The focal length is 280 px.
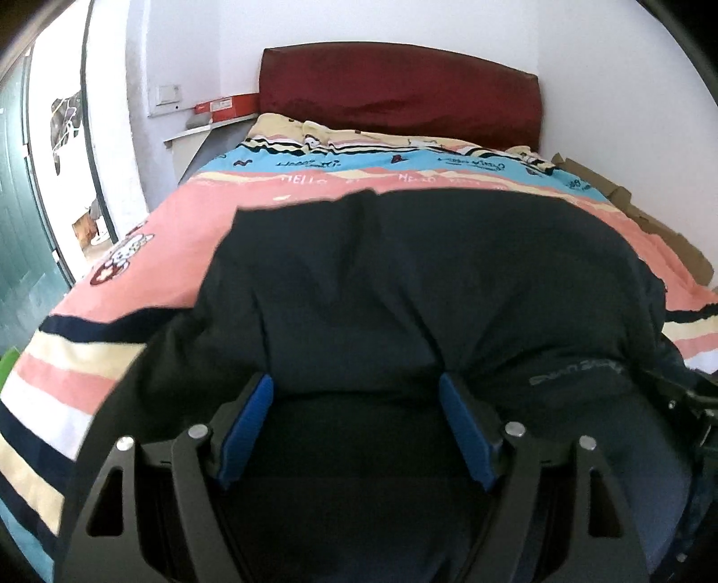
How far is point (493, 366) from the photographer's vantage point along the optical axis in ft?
0.358

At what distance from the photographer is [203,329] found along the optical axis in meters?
0.134

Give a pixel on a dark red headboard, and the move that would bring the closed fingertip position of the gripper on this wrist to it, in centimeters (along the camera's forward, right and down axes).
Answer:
[400,90], offset (84.4, 20.7, -100.1)

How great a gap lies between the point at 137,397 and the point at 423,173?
72.8 centimetres

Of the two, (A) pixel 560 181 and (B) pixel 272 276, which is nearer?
(B) pixel 272 276

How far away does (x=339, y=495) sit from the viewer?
0.078 metres

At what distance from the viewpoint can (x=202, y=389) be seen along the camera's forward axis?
11.0 cm

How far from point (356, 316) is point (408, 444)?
0.200 ft

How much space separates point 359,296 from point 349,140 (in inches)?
42.04

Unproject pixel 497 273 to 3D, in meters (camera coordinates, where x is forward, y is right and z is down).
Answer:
(0.123, 0.071, -0.014)

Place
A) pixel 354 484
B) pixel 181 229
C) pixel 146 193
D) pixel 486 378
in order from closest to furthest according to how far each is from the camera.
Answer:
pixel 354 484 → pixel 486 378 → pixel 181 229 → pixel 146 193

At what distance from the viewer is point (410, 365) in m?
0.113

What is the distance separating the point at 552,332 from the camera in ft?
0.337

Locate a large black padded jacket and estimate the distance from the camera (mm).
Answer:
(426, 287), 128 mm

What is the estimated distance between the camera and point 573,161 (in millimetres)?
863

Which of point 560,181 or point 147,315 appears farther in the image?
point 560,181

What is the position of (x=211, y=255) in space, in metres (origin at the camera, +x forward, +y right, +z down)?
(0.313, -0.181, -0.059)

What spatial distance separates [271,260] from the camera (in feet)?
0.464

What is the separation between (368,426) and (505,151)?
57.09 inches
